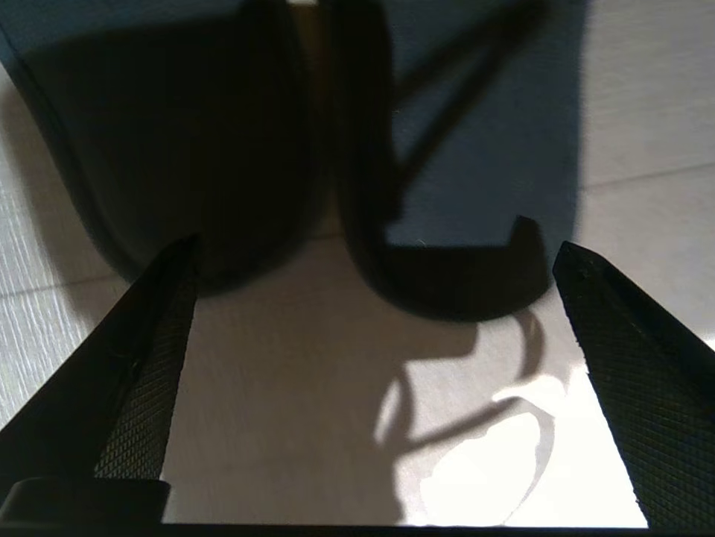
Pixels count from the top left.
range delta the surface at (x=378, y=369) minus the surface at (x=653, y=432) (inches) = 3.6
the surface at (x=220, y=317) range from camera (inches) = 6.4
depth to the surface at (x=293, y=187) (inches) = 6.2
lens-to-surface at (x=439, y=253) distance (inches) = 6.4
